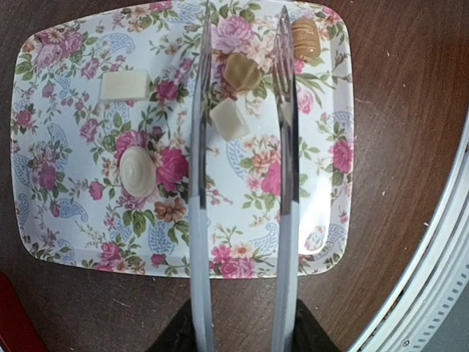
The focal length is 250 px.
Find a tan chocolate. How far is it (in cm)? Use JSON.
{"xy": [242, 71], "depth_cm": 15.5}
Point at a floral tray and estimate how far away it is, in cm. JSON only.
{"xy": [58, 191], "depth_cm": 17.8}
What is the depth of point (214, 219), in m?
0.185
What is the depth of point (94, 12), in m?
0.161
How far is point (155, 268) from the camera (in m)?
0.180
